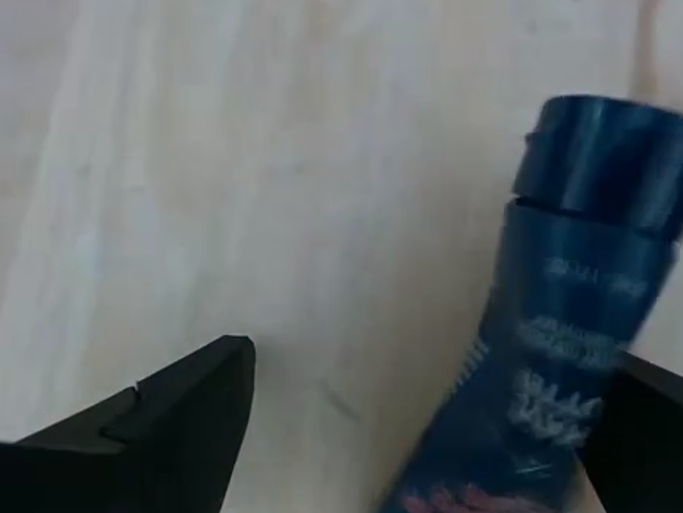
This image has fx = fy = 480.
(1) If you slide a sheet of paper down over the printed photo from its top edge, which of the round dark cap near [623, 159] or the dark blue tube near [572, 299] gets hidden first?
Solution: The round dark cap
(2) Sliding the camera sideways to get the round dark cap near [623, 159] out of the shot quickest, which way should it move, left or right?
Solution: Left
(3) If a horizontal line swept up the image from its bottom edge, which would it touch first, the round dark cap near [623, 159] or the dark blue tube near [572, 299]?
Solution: The dark blue tube
